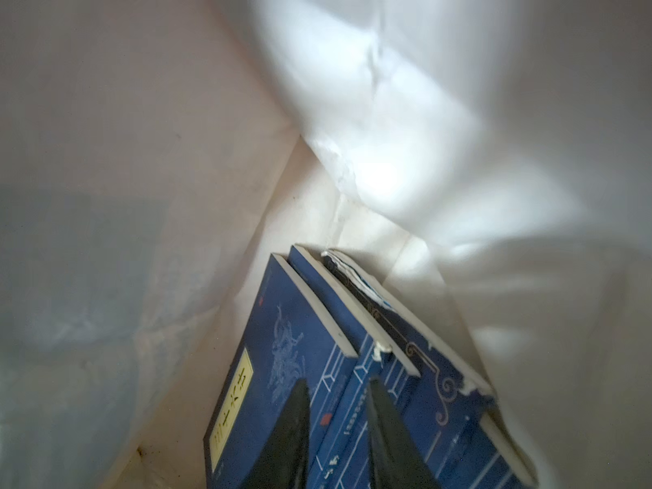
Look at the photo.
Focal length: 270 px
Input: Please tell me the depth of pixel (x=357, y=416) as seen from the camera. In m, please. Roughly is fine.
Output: Roughly 0.12 m
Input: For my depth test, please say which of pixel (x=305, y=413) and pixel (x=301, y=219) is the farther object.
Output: Pixel (x=301, y=219)
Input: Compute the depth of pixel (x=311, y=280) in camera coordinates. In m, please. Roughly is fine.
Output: Roughly 0.17 m
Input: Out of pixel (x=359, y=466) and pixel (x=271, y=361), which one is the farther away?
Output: Pixel (x=271, y=361)
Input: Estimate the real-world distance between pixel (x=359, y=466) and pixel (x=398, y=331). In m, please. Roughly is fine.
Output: Roughly 0.05 m
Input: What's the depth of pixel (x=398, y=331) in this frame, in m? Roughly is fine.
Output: Roughly 0.13 m
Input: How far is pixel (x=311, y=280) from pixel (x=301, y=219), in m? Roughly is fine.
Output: Roughly 0.05 m
